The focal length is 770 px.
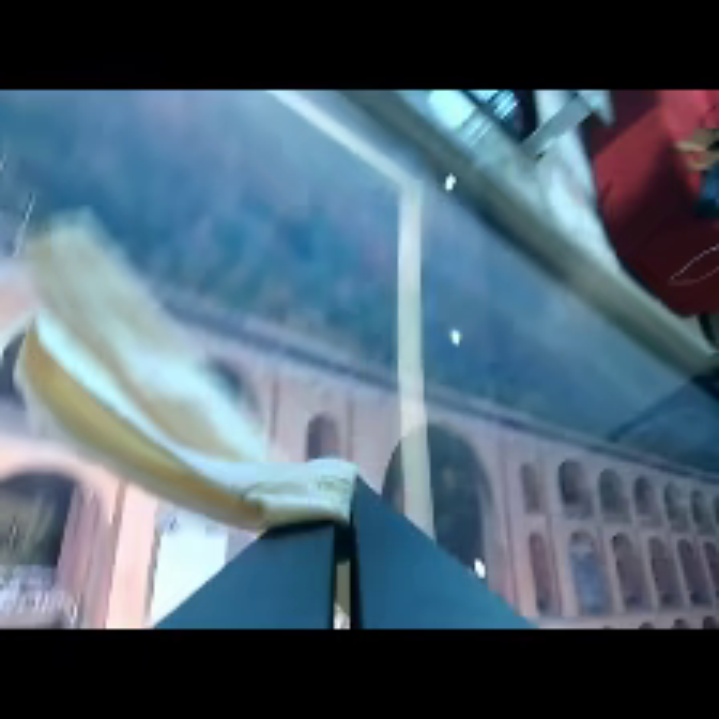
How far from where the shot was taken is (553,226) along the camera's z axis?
3.914 ft

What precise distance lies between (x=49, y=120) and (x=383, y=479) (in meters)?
0.403

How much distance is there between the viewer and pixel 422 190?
3.214ft

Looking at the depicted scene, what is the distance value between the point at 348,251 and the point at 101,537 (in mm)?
428

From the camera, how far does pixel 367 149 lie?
942mm

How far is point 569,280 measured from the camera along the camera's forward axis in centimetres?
114.5

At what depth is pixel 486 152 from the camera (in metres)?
1.162

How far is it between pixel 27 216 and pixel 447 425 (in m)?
0.429

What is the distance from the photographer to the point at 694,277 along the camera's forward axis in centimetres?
134.2

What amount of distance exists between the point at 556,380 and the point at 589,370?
0.097 meters

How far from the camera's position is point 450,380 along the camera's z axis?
807 millimetres

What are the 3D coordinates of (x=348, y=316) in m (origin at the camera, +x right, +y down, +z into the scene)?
(0.010, -0.055, 0.736)

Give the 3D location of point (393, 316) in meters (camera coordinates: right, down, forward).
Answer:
(0.056, -0.059, 0.790)

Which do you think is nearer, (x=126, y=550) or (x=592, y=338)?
(x=126, y=550)

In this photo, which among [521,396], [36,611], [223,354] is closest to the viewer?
[36,611]

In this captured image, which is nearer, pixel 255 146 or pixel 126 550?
pixel 126 550

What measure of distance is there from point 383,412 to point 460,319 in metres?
0.219

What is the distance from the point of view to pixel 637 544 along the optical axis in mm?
904

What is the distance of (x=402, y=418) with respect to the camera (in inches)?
28.55

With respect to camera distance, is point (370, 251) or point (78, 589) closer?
point (78, 589)

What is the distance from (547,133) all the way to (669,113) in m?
0.257

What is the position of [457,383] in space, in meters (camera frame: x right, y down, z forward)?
(0.126, 0.010, 0.812)

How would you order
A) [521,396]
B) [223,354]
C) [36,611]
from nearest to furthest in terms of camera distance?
[36,611]
[223,354]
[521,396]
